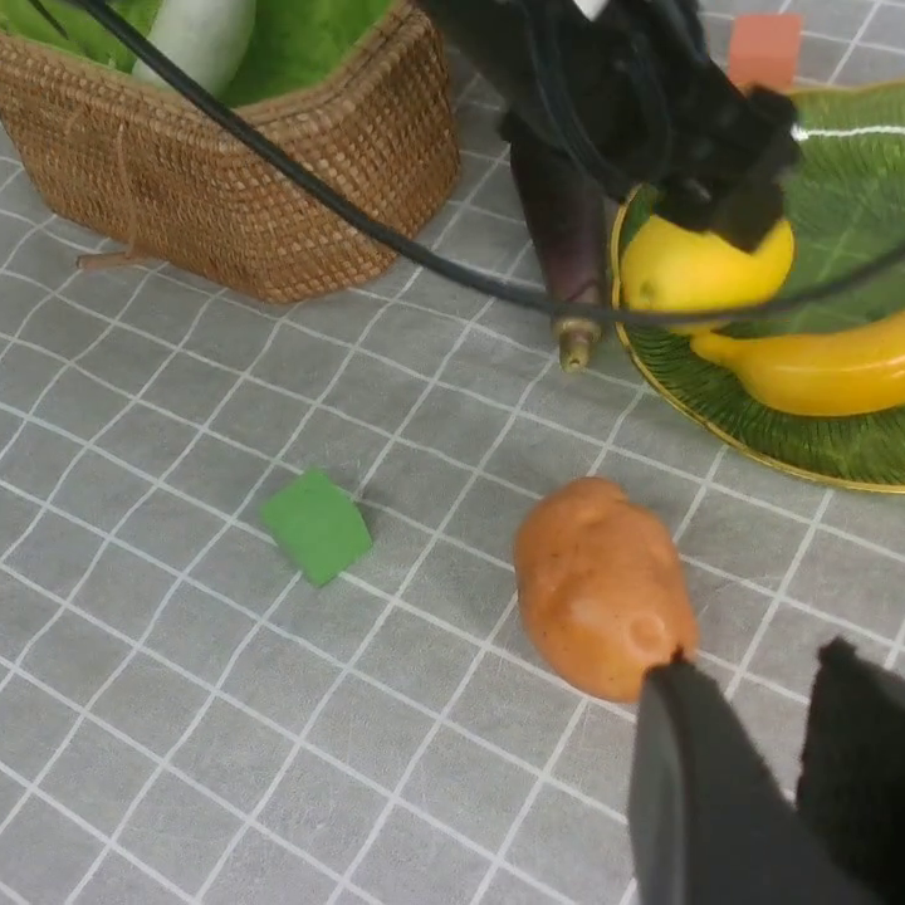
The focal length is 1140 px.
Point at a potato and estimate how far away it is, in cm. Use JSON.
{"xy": [597, 582], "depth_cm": 44.8}
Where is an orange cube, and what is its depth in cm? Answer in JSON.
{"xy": [762, 48], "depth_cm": 63.1}
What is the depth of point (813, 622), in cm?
48.3
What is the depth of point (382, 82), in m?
0.558
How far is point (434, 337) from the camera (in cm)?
61.3
